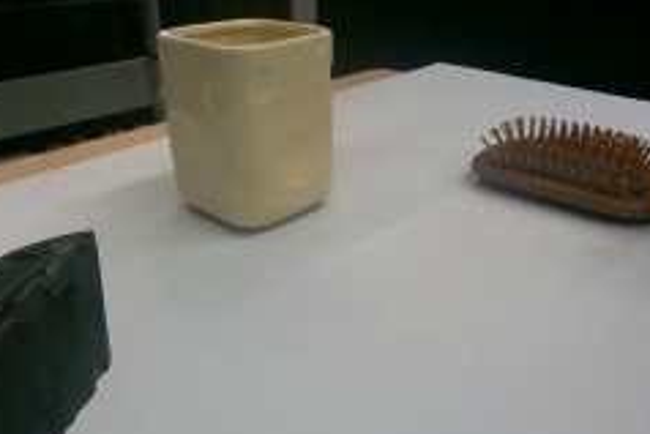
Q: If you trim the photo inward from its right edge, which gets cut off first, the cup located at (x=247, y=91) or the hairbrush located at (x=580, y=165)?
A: the hairbrush
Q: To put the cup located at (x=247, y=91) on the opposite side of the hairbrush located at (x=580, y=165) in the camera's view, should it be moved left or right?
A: right
